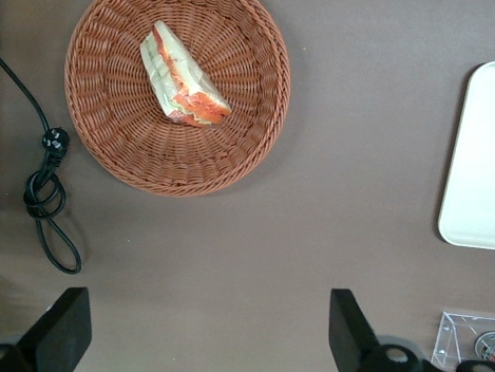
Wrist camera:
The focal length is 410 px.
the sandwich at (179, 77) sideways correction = 6 cm to the left
